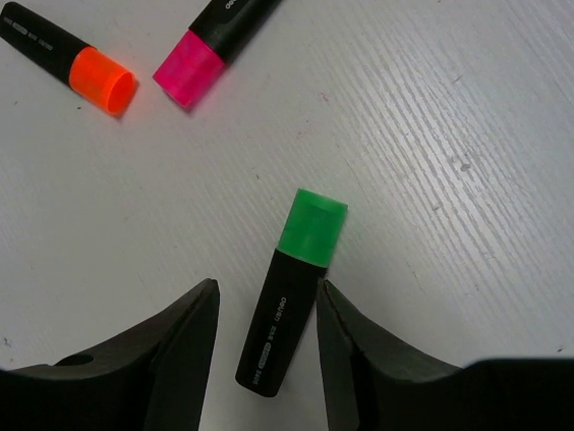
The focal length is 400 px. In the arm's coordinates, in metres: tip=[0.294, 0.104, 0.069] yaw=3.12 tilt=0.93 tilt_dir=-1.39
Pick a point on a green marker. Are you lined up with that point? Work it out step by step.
Green marker: at (304, 252)
Where the gripper would land, going straight down: (294, 281)
Error right in the image ≈ 0.005 m
Error up in the image ≈ 0.014 m
Image right, in the arm's axes = (cos(yaw), sin(yaw)) = (cos(3.12), sin(3.12)) = (-1.000, 0.022)
Image up, in the arm's axes = (-sin(yaw), cos(yaw)) = (-0.022, -1.000)
Move = error right × image right + error up × image up = 0.005 × (-1.000, 0.022) + 0.014 × (-0.022, -1.000) = (-0.005, -0.014) m
Target = tip + move = (0.294, 0.104) + (-0.005, -0.014) = (0.289, 0.090) m
Distance to move = √((-0.005)² + (-0.014)²) = 0.015 m
Lined up (within 0.02 m)? 0.015 < 0.02, so yes
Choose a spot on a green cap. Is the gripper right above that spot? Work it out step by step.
Green cap: at (316, 219)
Where the gripper would land, going straight down: (294, 281)
Error right in the image ≈ 0.010 m
Error up in the image ≈ 0.029 m
Image right, in the arm's axes = (cos(yaw), sin(yaw)) = (cos(3.12), sin(3.12)) = (-1.000, 0.022)
Image up, in the arm's axes = (-sin(yaw), cos(yaw)) = (-0.022, -1.000)
Move = error right × image right + error up × image up = 0.010 × (-1.000, 0.022) + 0.029 × (-0.022, -1.000) = (-0.011, -0.029) m
Target = tip + move = (0.294, 0.104) + (-0.011, -0.029) = (0.283, 0.075) m
Distance to move = √((-0.011)² + (-0.029)²) = 0.031 m
Lined up (within 0.02 m)? 0.031 ≥ 0.02, so no
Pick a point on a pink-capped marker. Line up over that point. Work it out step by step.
Pink-capped marker: at (216, 38)
Where the gripper would land, going straight down: (294, 281)
Error right in the image ≈ -0.042 m
Error up in the image ≈ 0.123 m
Image right, in the arm's axes = (cos(yaw), sin(yaw)) = (cos(3.12), sin(3.12)) = (-1.000, 0.022)
Image up, in the arm's axes = (-sin(yaw), cos(yaw)) = (-0.022, -1.000)
Move = error right × image right + error up × image up = -0.042 × (-1.000, 0.022) + 0.123 × (-0.022, -1.000) = (0.039, -0.124) m
Target = tip + move = (0.294, 0.104) + (0.039, -0.124) = (0.333, -0.020) m
Distance to move = √(0.039² + (-0.124)²) = 0.130 m
Lined up already (within 0.02 m)? 0.130 ≥ 0.02, so no
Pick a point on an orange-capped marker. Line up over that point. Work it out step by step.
Orange-capped marker: at (94, 75)
Where the gripper would land, going straight down: (294, 281)
Error right in the image ≈ -0.115 m
Error up in the image ≈ 0.111 m
Image right, in the arm's axes = (cos(yaw), sin(yaw)) = (cos(3.12), sin(3.12)) = (-1.000, 0.022)
Image up, in the arm's axes = (-sin(yaw), cos(yaw)) = (-0.022, -1.000)
Move = error right × image right + error up × image up = -0.115 × (-1.000, 0.022) + 0.111 × (-0.022, -1.000) = (0.113, -0.114) m
Target = tip + move = (0.294, 0.104) + (0.113, -0.114) = (0.407, -0.010) m
Distance to move = √(0.113² + (-0.114)²) = 0.161 m
Lined up already (within 0.02 m)? 0.161 ≥ 0.02, so no
